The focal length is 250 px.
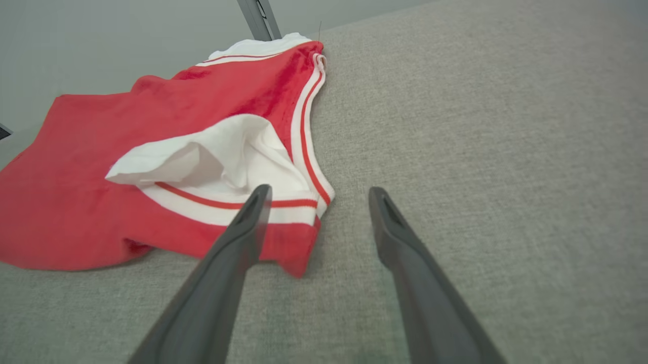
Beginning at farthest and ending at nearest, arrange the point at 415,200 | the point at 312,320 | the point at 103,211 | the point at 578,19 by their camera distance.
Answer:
the point at 578,19 → the point at 103,211 → the point at 415,200 → the point at 312,320

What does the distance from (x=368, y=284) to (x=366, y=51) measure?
21.3cm

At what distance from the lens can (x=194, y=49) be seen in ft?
1.977

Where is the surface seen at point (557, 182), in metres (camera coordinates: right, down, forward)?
(0.116, 0.002, 0.117)

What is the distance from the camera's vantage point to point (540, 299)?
0.093 m

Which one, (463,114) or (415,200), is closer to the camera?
(415,200)

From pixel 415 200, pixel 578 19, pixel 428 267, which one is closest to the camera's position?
pixel 428 267

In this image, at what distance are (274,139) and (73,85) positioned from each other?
0.887 m

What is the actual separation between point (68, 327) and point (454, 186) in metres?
0.232

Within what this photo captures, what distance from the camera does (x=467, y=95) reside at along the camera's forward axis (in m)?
0.166

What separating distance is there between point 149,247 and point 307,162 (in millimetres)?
110

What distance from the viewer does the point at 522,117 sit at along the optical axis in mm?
145

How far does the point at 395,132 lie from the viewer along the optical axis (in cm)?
15.9

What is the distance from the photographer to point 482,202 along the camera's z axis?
12.0cm

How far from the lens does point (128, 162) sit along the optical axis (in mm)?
147

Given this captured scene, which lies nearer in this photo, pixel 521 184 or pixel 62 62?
pixel 521 184

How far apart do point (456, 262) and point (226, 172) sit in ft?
0.410

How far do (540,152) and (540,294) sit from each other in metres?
0.076

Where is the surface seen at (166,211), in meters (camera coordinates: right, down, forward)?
(-0.095, 0.020, 0.149)

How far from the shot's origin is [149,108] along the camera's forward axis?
0.250 meters

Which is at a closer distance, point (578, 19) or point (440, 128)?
point (440, 128)

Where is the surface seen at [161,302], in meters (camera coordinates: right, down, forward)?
(-0.086, 0.066, 0.129)

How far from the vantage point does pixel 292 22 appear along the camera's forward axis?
21.88 inches
